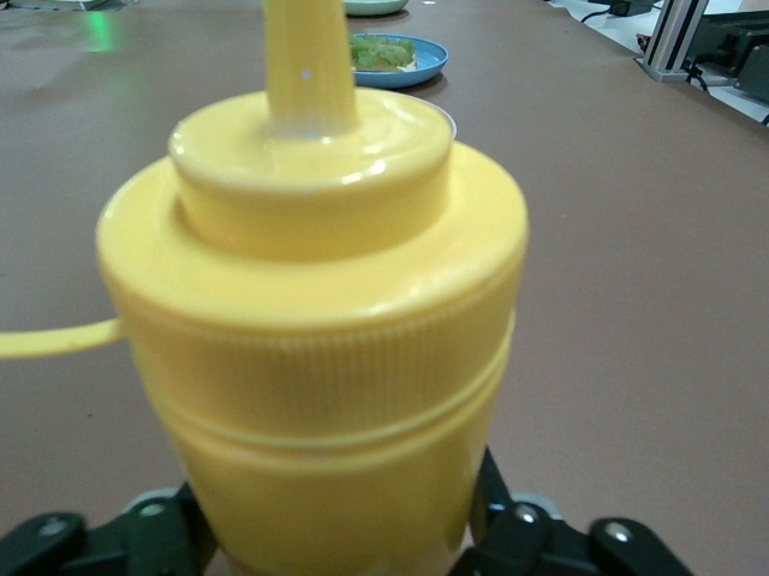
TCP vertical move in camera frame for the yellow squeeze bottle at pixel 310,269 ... up
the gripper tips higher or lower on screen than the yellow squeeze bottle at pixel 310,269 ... lower
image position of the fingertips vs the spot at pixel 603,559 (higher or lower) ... higher
